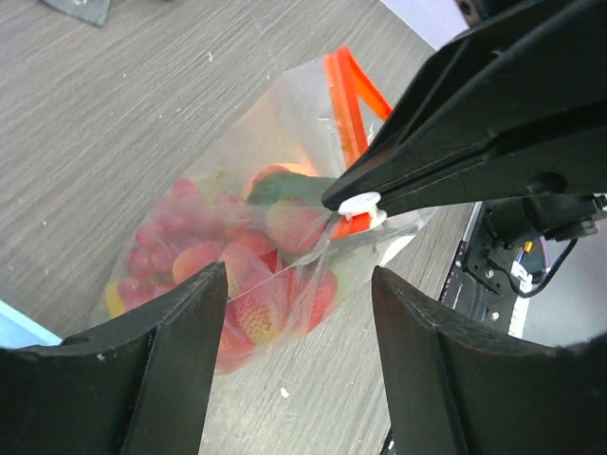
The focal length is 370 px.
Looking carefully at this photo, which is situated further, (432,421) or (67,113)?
(67,113)

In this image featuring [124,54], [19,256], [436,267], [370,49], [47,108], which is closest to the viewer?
[19,256]

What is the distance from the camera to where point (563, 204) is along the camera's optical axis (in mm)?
413

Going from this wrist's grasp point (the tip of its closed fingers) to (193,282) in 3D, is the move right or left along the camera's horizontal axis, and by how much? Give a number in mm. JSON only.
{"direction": "left", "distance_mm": 33}

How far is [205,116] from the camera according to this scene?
0.41 m

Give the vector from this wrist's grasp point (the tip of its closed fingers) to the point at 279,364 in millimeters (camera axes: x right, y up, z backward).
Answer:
(-21, -111, -201)

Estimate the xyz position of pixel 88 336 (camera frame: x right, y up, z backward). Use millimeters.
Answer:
(-44, -22, -75)

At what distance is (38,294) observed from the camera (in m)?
0.29

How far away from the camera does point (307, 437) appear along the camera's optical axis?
338mm

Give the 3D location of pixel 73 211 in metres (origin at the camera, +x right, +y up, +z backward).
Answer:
(-0.203, 0.015, -0.324)

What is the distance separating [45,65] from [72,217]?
160 millimetres

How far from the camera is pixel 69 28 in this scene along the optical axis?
0.38m

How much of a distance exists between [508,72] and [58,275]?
340 mm

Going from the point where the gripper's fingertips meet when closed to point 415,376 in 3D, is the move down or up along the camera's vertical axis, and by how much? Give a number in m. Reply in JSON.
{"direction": "down", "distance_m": 0.020}

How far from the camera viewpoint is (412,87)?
151mm

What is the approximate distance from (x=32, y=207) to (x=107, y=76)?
156 mm

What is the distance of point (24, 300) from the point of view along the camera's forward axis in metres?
0.29

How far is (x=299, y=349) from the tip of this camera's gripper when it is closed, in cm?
23.6

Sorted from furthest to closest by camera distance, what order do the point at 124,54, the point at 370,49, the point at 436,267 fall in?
the point at 370,49
the point at 436,267
the point at 124,54

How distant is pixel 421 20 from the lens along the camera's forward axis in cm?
63.5

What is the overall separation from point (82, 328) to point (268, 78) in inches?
13.51

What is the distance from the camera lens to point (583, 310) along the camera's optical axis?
549 millimetres

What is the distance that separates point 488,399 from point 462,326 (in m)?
0.03

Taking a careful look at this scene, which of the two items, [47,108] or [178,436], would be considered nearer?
[178,436]

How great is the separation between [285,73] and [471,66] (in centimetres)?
36.8

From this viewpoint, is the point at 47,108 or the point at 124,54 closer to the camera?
the point at 47,108

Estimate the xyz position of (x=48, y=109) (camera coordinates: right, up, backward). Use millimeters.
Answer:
(-239, 112, -345)
